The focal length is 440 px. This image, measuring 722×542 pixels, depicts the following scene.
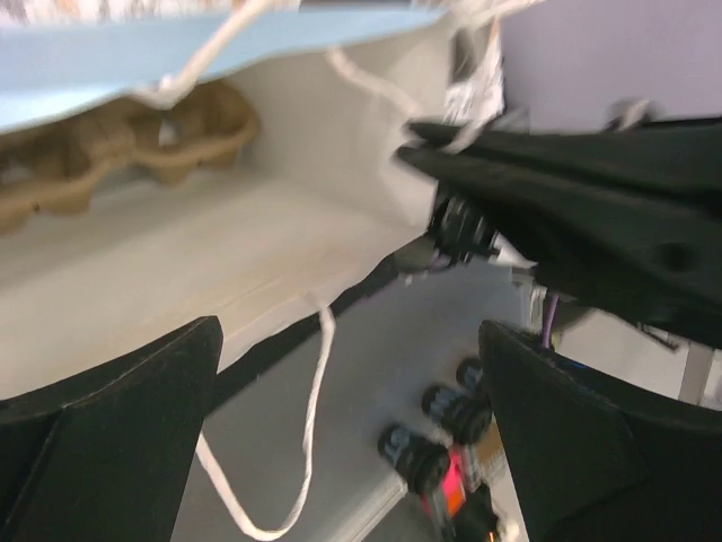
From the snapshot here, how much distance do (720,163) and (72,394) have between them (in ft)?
0.532

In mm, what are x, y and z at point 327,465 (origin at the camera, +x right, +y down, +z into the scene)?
(-37, 291, 673)

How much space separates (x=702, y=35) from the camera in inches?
20.46

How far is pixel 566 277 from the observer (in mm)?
166

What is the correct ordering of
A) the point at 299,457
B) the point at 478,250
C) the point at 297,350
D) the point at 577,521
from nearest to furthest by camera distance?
the point at 577,521
the point at 478,250
the point at 297,350
the point at 299,457

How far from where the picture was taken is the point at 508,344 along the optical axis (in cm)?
12.1

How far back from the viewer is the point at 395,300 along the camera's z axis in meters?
0.668

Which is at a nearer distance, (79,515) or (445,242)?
(79,515)

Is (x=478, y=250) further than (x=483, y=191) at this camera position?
Yes

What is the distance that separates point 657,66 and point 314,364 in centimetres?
59.3

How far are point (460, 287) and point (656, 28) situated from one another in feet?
1.448

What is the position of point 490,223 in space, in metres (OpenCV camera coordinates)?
(0.055, -0.021, 0.175)

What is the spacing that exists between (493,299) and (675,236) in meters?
0.760

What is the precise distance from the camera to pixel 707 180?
0.117 meters

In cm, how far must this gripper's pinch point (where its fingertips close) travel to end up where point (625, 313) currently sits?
9.7

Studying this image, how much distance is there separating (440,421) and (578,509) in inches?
28.73

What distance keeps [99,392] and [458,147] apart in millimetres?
118

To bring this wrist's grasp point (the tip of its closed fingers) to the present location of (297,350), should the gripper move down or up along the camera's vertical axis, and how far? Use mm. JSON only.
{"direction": "down", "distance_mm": 78}

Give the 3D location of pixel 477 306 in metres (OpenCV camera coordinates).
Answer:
(0.234, 0.059, 0.824)

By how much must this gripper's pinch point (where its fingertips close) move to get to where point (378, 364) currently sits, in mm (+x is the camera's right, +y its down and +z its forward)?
(42, 119, 534)

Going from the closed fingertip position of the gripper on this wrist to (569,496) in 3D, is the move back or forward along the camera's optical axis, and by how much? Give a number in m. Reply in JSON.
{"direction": "back", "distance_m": 0.062}

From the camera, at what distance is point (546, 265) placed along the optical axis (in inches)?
6.78

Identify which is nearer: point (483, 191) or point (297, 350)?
point (483, 191)

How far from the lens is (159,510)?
105 mm

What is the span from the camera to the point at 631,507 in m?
0.069

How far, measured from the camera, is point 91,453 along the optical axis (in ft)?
0.254

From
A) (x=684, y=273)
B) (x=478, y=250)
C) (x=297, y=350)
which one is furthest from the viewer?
(x=297, y=350)
